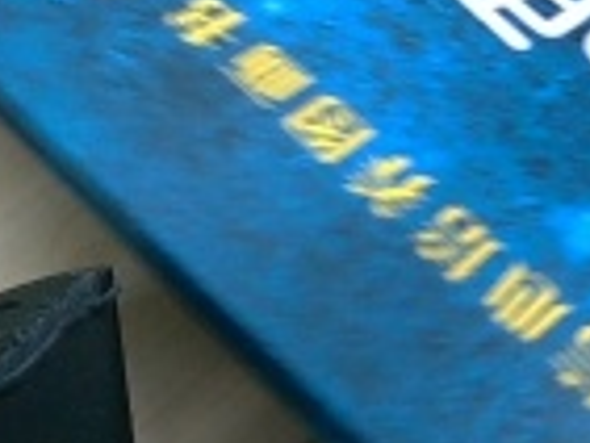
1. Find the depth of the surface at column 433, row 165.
Looking through the camera, the surface at column 433, row 165 is about 9.7 centimeters away.
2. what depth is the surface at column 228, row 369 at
In this image, the depth of the surface at column 228, row 369 is roughly 13.4 centimeters.
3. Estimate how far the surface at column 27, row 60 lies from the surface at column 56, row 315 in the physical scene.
The surface at column 27, row 60 lies at a distance from the surface at column 56, row 315 of about 3.5 centimeters.
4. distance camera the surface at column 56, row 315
The surface at column 56, row 315 appears at a camera distance of 7.9 centimeters.
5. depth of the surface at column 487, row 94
The estimated depth of the surface at column 487, row 94 from the camera is 10.3 centimeters.
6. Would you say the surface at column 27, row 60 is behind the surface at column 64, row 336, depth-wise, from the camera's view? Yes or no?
Yes.
